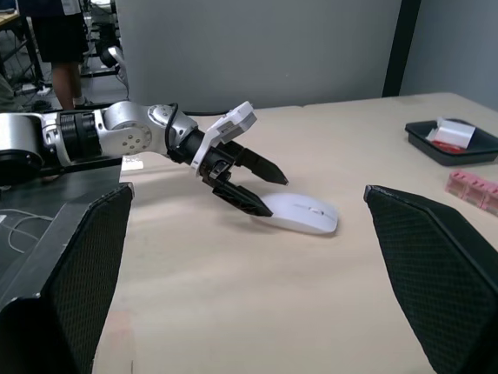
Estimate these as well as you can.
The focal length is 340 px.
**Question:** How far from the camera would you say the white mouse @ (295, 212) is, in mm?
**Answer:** 421

